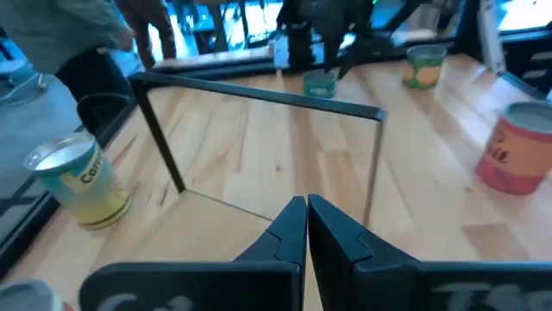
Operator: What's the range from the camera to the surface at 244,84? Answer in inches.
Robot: 24.3 inches
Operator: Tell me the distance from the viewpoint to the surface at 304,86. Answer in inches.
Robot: 21.0 inches
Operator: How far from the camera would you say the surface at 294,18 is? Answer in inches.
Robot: 22.4 inches
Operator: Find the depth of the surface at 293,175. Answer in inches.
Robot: 14.9 inches
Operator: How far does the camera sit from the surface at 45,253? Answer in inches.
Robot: 12.7 inches
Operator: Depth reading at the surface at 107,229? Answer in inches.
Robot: 13.4 inches
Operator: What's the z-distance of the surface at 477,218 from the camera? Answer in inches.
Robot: 11.7 inches
